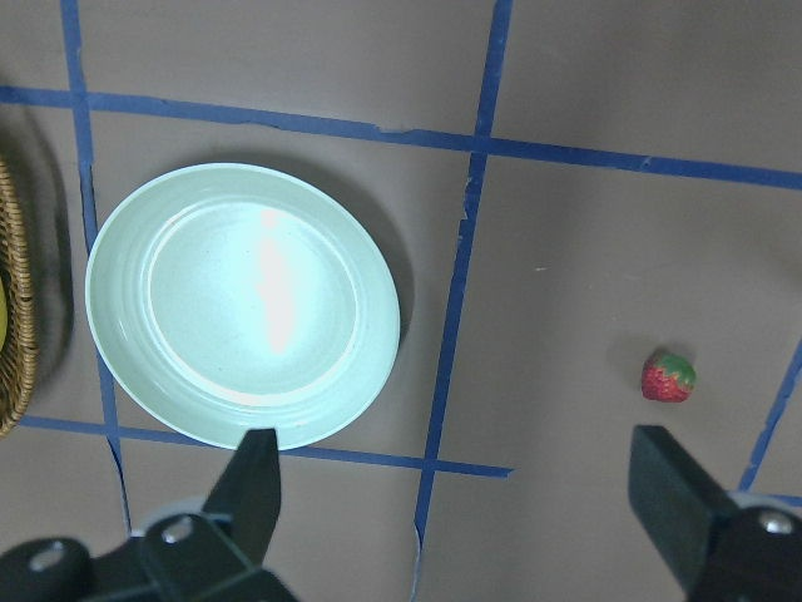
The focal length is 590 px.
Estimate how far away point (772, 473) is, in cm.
43.6
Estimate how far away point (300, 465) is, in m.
0.442
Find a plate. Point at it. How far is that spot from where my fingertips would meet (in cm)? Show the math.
Where the fingertips would meet: at (452, 441), depth ≈ 15.9 cm
Plate: at (243, 300), depth ≈ 38.3 cm
Ahead = object depth - fingertip depth = 38.3 - 15.9 = 22.4 cm
Right of the fingertips ≈ -12.1 cm
Down from the fingertips ≈ -3.8 cm
Distance = √(ahead² + right² + down²) = √(22.4² + (-12.1)² + (-3.8)²) = 25.7 cm
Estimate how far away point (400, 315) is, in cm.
39.1
